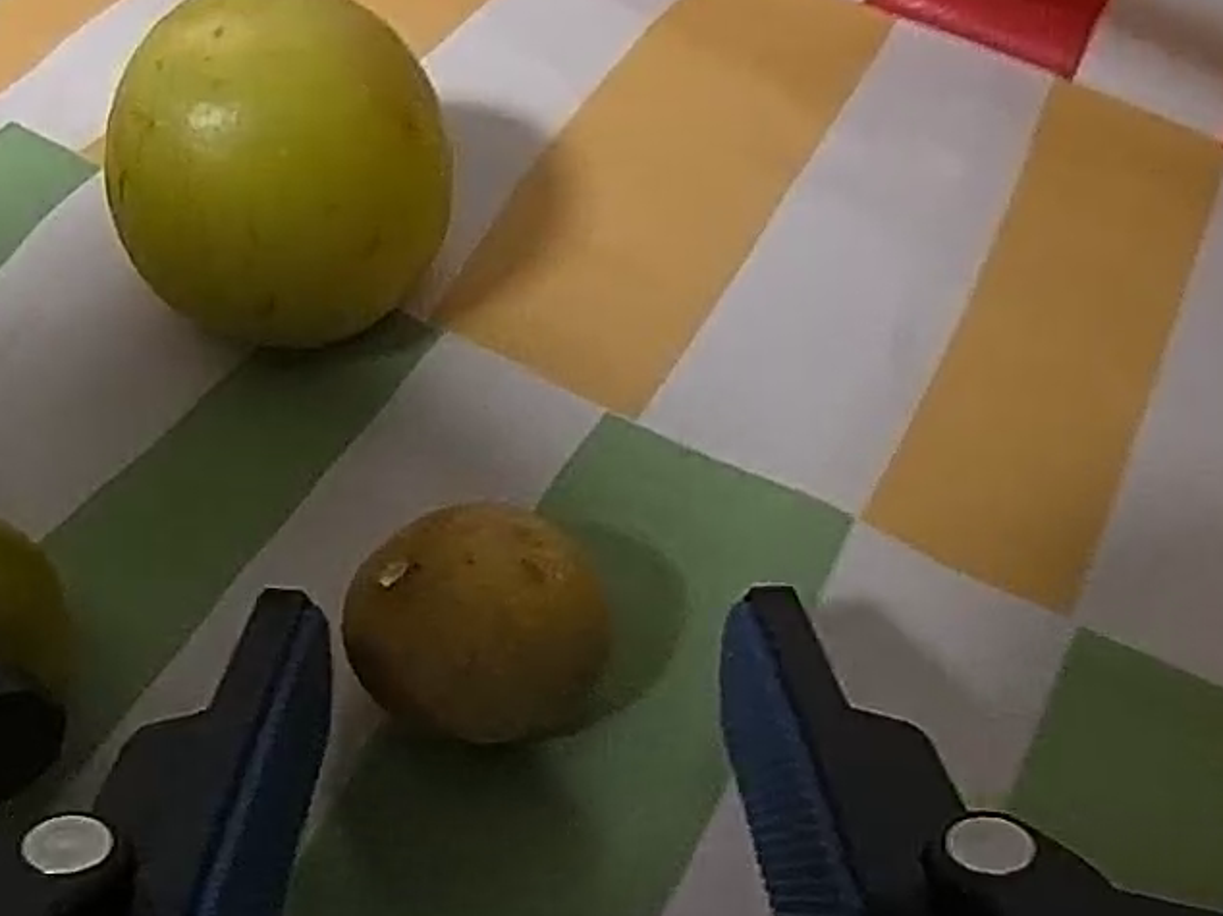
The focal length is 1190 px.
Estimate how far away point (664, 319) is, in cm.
17.2
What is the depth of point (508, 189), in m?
0.191
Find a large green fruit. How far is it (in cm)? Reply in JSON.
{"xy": [276, 168], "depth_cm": 14.4}
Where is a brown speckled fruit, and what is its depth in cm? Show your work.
Position in the image: (481, 629)
Endpoints: (477, 504), (477, 743)
Size in pixels = 743 - 504 = 239 px
Physical size ≈ 2.5 cm
Depth = focal length × physical size / size in pixels = 1190 × 2.5 / 239 = 12.4 cm
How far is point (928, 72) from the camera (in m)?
0.209
